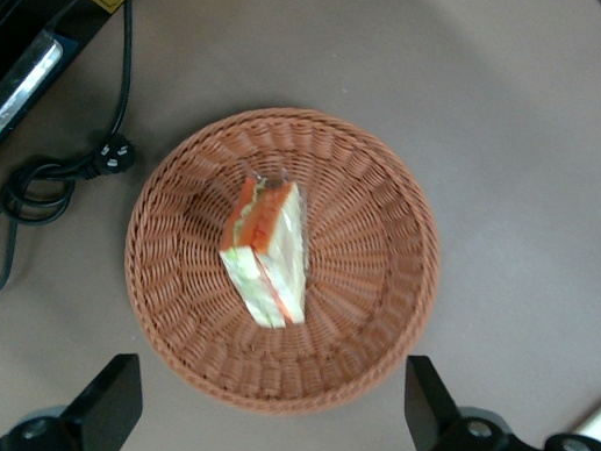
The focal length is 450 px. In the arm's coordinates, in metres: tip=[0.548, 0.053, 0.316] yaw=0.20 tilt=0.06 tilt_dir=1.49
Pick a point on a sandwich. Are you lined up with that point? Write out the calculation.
Sandwich: pixel (265, 253)
Spot straight below the gripper: (290, 248)
Error right in the image ≈ -0.017 m
Error up in the image ≈ 0.006 m
Image right, in the arm's axes = (cos(yaw), sin(yaw)) = (cos(0.20), sin(0.20)) = (0.980, 0.199)
Image up, in the arm's axes = (-sin(yaw), cos(yaw)) = (-0.199, 0.980)
Move = error right · image right + error up · image up = -0.017 · (0.980, 0.199) + 0.006 · (-0.199, 0.980) = (-0.018, 0.002) m
New position = tip + move = (0.548, 0.053) + (-0.018, 0.002) = (0.530, 0.055) m
Distance to move = √((-0.018)² + 0.002²) = 0.018 m
Lined up (within 0.02 m)? 0.018 < 0.02, so yes
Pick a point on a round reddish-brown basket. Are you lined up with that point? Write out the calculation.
Round reddish-brown basket: pixel (364, 281)
Spot straight below the gripper: (290, 248)
Error right in the image ≈ 0.074 m
Error up in the image ≈ -0.048 m
Image right, in the arm's axes = (cos(yaw), sin(yaw)) = (cos(0.20), sin(0.20)) = (0.980, 0.199)
Image up, in the arm's axes = (-sin(yaw), cos(yaw)) = (-0.199, 0.980)
Move = error right · image right + error up · image up = 0.074 · (0.980, 0.199) + (-0.048) · (-0.199, 0.980) = (0.082, -0.032) m
New position = tip + move = (0.548, 0.053) + (0.082, -0.032) = (0.630, 0.021) m
Distance to move = √(0.082² + (-0.032)²) = 0.088 m
Lined up (within 0.02 m)? 0.088 ≥ 0.02, so no
